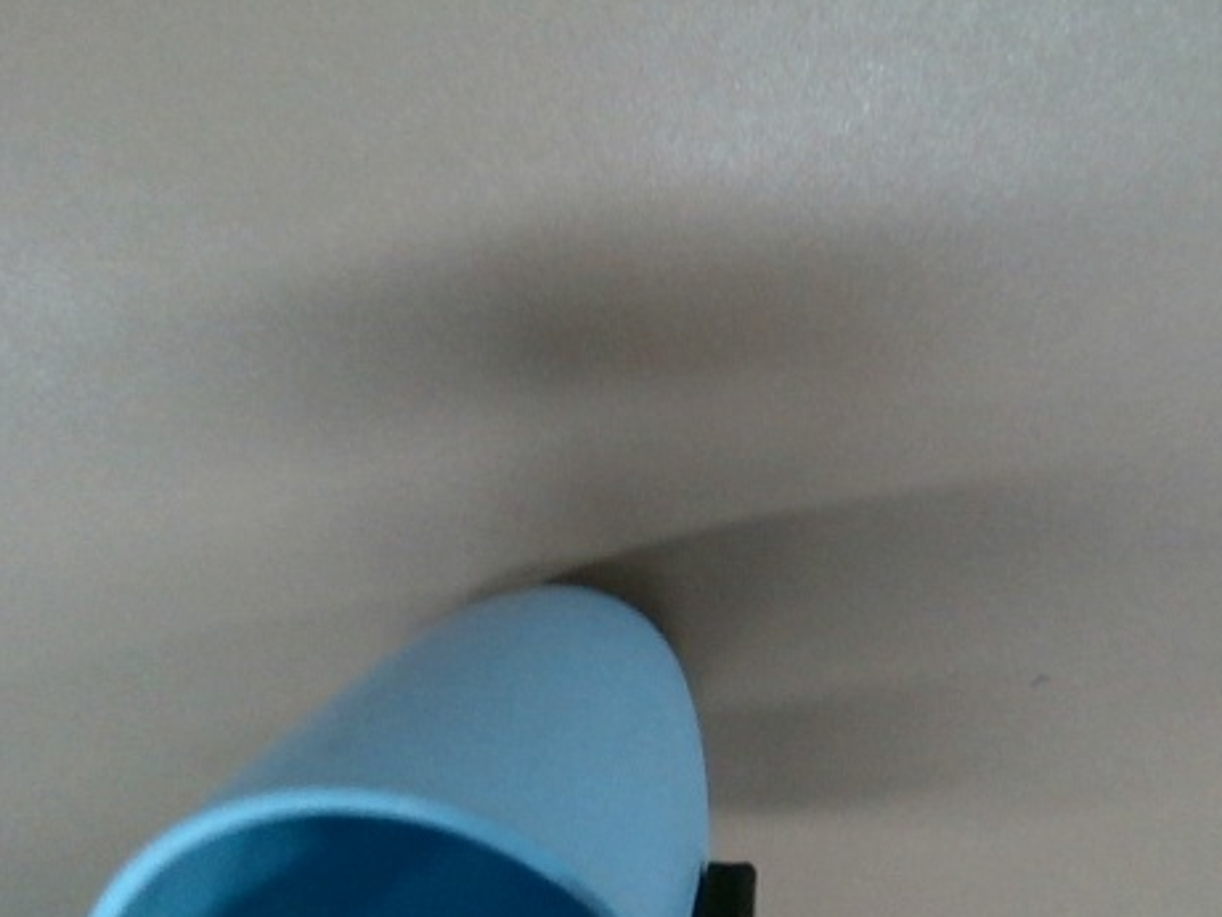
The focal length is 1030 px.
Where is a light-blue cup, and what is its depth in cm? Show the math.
Location: (483, 814)
Opposite edges: (145, 850), (695, 887)
Size in pixels = √((695 - 145)² + (887 - 850)²) = 551 px
Real size ≈ 6.8 cm
Distance = focal length × real size / size in pixels = 1030 × 6.8 / 551 = 12.7 cm
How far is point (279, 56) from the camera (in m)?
0.19
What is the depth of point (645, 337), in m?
0.21
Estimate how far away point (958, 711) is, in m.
0.23
